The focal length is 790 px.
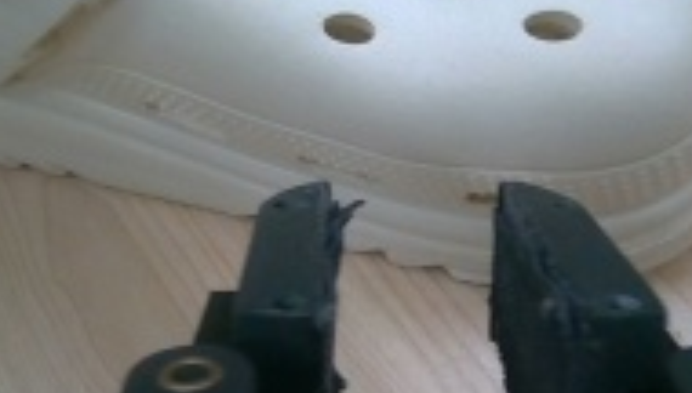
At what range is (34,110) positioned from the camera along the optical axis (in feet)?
0.631

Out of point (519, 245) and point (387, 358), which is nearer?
point (519, 245)

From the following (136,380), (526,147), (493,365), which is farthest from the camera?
(493,365)

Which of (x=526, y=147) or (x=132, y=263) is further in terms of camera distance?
(x=132, y=263)

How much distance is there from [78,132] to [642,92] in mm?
130

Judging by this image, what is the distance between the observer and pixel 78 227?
0.702 ft

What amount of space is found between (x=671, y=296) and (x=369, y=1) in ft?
0.311

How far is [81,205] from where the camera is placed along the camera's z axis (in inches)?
8.56

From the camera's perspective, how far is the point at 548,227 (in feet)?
0.299

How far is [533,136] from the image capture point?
5.60 inches

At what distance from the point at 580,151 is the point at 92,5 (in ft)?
0.318

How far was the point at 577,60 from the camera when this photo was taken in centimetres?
13.7

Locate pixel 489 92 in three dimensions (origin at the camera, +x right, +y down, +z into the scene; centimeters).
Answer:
(2.6, -1.8, 14.1)

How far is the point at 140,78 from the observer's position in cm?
16.7

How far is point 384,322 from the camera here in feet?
0.608

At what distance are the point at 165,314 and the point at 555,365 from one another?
0.443ft

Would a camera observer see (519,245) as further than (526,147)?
No

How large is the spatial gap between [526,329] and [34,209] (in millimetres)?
169

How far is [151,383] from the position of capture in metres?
0.070

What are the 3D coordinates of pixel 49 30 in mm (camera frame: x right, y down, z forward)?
(-60, -33, 161)

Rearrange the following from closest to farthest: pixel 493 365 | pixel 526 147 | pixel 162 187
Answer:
pixel 526 147 → pixel 493 365 → pixel 162 187

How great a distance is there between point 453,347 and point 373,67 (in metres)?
0.070

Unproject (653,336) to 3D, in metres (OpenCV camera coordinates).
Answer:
(0.029, 0.013, 0.073)
